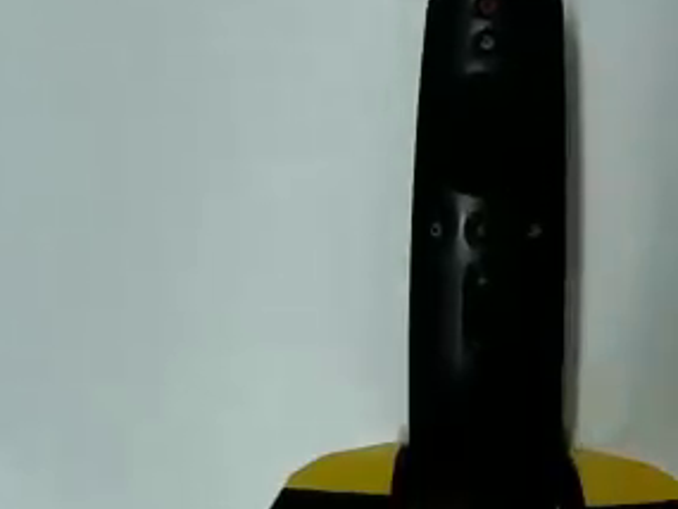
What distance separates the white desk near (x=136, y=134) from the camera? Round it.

17 cm

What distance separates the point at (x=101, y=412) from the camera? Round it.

17 cm

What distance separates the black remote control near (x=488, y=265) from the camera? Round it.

10 cm

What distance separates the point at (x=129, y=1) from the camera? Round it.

18 cm

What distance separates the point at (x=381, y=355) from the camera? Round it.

13 cm

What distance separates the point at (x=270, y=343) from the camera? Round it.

15 cm

